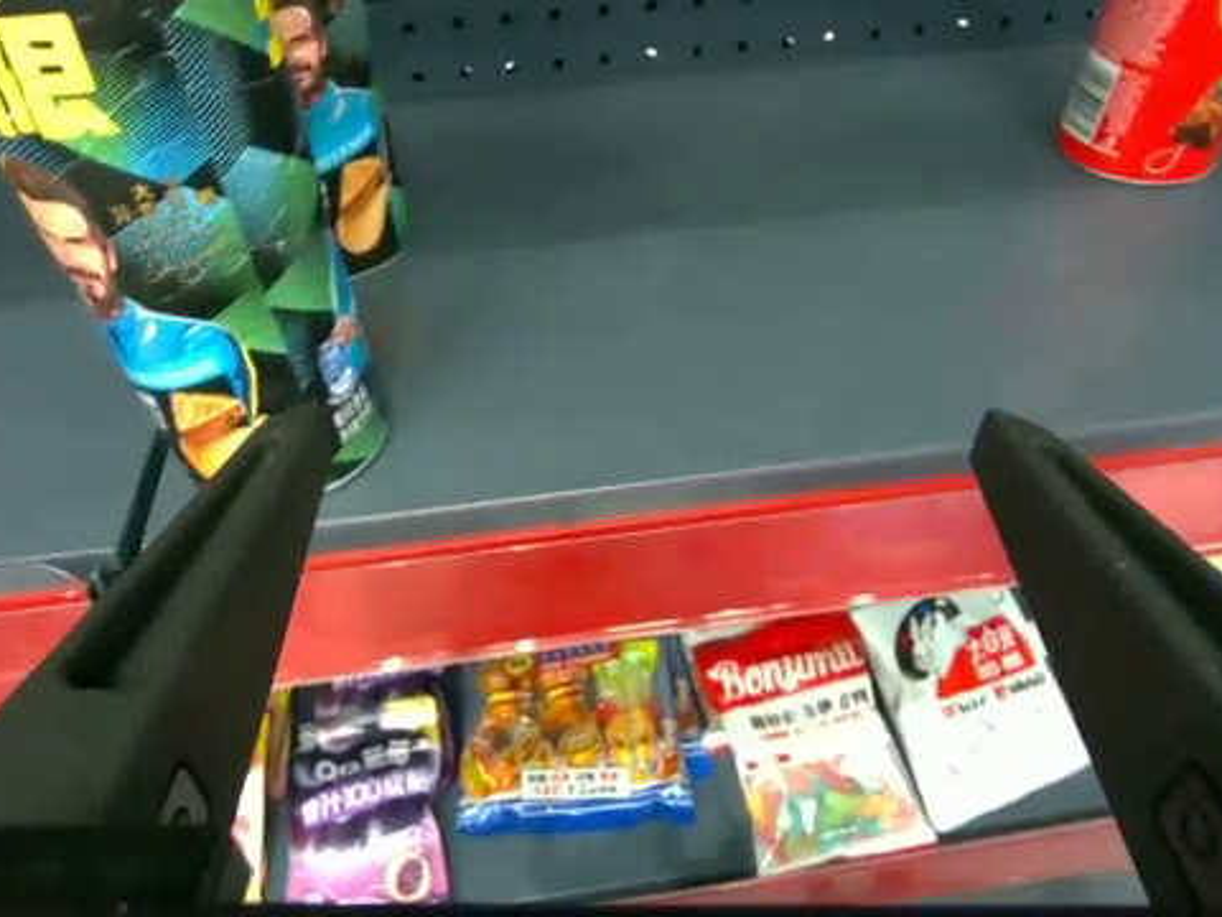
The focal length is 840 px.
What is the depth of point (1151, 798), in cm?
8.6
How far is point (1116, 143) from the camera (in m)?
0.35
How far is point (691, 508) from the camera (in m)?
0.25
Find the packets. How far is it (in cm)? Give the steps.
Location: (803, 739)
Edge pixels: (736, 763), (885, 717)
Apparent size = sqrt((885 - 736)^2 + (763 - 717)^2) = 156 px
Real size ≈ 11.0 cm
Distance = focal length * real size / apparent size = 840 * 11.0 / 156 = 59.2 cm
